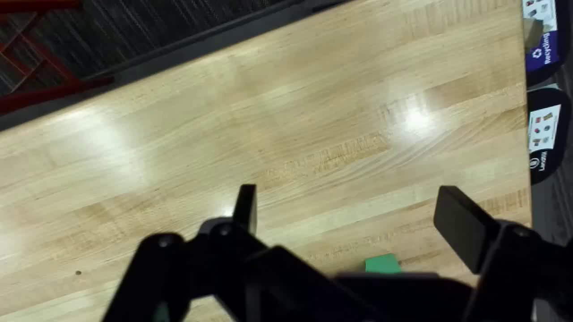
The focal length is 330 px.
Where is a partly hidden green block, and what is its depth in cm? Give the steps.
Position in the image: (382, 264)
Edges: (365, 263), (399, 263)
Apparent size = 399 − 365 = 34 px
Real size ≈ 4.0 cm
Depth = focal length × real size ÷ apparent size = 330 × 4.0 ÷ 34 = 38.8 cm
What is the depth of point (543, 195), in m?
1.55
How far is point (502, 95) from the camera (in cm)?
34.3
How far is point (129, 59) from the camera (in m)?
1.19
